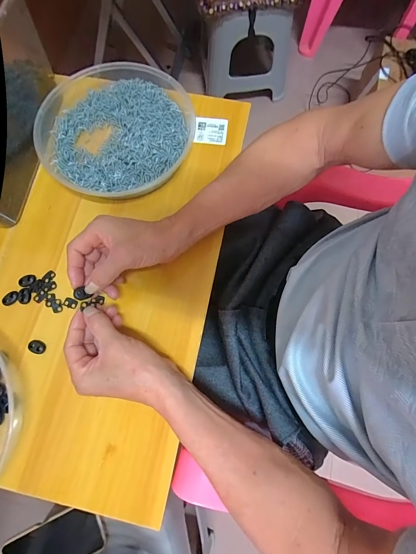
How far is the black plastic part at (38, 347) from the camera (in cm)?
34.5
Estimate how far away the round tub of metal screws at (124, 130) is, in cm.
40.6
